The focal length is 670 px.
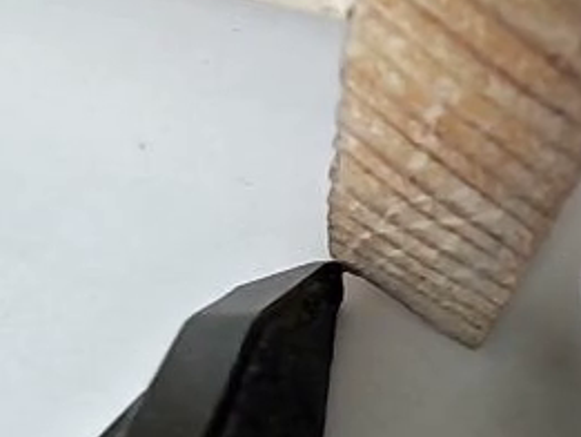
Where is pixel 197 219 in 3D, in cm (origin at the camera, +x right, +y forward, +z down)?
(-1.4, 11.1, 0.0)

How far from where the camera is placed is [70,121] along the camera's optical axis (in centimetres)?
12.2

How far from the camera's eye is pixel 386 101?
6.9 cm

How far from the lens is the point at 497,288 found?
8.5 cm

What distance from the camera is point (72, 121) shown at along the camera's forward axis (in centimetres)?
12.2

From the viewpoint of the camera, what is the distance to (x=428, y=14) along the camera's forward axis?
6.0cm

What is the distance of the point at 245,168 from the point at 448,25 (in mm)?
60

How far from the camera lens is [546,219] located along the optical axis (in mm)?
71

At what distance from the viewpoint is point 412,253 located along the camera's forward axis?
8.8 centimetres

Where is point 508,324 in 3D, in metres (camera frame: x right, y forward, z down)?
(0.033, 0.098, 0.016)

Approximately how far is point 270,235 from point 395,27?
0.168ft

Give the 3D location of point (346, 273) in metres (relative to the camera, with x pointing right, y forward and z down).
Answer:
(0.008, 0.103, 0.008)

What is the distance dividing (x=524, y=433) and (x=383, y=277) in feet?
0.096

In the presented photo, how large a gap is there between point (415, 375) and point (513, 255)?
2.6 centimetres

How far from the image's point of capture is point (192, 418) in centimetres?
6.3

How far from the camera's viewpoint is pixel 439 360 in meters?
0.096

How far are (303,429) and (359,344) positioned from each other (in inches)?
1.08
